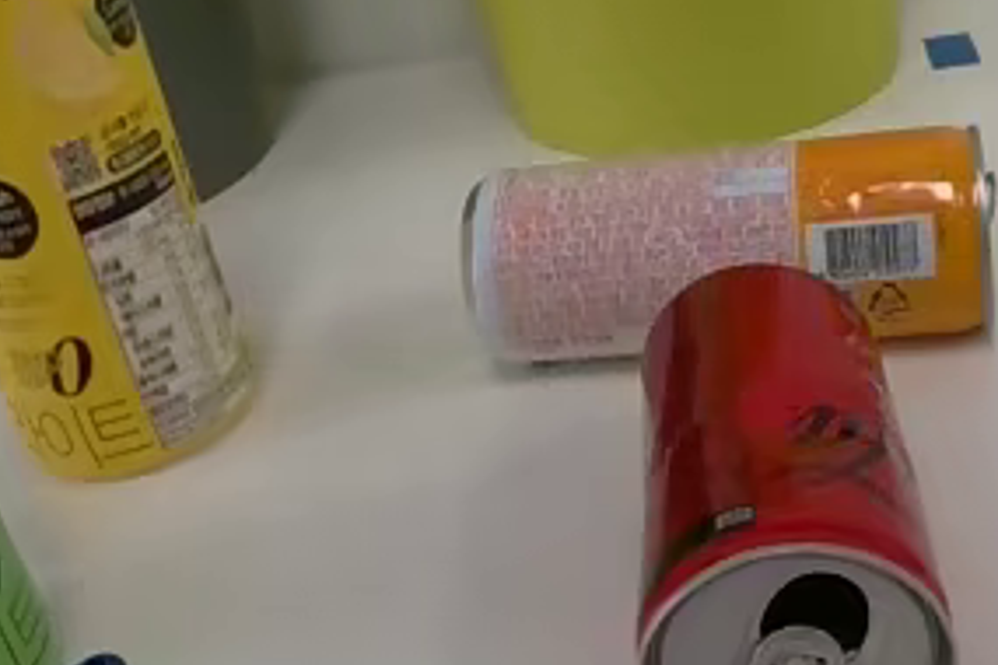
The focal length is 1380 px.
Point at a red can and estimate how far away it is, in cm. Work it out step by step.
Position in the image: (793, 586)
Edges: (649, 528), (922, 528)
Apparent size = 922 - 649 = 273 px
Real size ~ 4.6 cm
Depth = focal length * real size / apparent size = 1380 * 4.6 / 273 = 23.3 cm
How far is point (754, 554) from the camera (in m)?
0.213
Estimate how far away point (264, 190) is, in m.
0.539
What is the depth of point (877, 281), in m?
0.335
